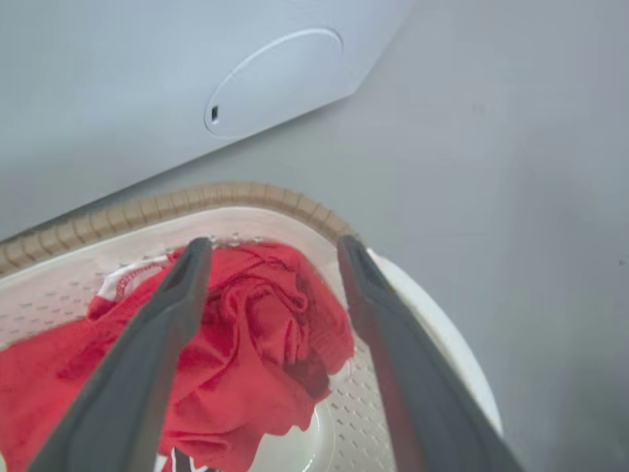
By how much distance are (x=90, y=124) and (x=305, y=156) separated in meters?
0.204

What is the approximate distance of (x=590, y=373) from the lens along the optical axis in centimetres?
36.1

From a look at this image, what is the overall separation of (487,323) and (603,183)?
0.256 meters

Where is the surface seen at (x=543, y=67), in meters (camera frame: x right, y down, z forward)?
(0.305, -0.225, 0.444)

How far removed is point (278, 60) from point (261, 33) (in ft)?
0.110

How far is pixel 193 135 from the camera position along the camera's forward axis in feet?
0.767

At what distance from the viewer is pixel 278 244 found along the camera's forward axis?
0.188 metres

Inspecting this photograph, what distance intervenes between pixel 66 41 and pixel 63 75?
0.062 feet

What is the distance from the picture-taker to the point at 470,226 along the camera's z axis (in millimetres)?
362

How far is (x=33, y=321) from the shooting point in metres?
0.170

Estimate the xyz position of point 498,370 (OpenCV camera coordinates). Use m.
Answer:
(0.180, 0.132, 0.335)

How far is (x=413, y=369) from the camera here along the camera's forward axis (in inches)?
2.58

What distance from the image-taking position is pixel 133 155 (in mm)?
215

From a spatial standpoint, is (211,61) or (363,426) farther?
(363,426)

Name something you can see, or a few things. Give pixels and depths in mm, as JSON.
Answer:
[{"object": "round cover", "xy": [278, 79], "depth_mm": 224}]

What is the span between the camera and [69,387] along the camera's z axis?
173 mm

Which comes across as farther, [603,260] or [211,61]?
[603,260]

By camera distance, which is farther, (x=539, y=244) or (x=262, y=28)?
(x=539, y=244)
